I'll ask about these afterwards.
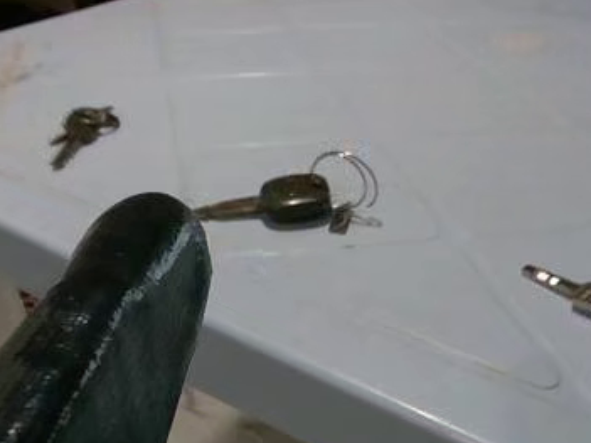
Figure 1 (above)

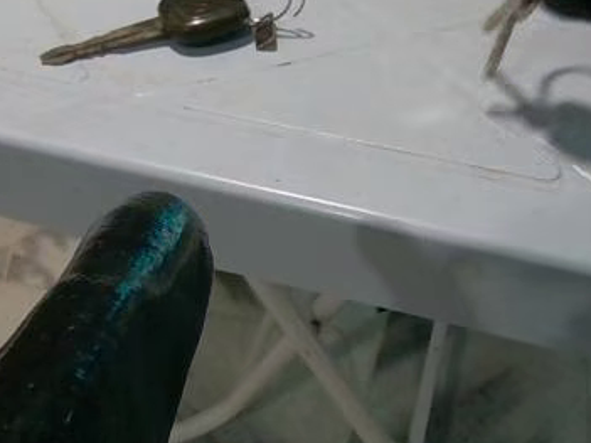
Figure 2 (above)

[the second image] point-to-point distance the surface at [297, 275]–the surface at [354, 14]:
0.12 m.
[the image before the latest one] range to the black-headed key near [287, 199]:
0.31 m.
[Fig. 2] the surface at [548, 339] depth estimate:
0.20 m.
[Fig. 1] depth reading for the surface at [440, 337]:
0.24 m.
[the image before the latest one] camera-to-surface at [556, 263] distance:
0.27 m.
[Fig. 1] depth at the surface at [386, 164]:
0.36 m.
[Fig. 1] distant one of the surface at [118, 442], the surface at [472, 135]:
The surface at [472, 135].
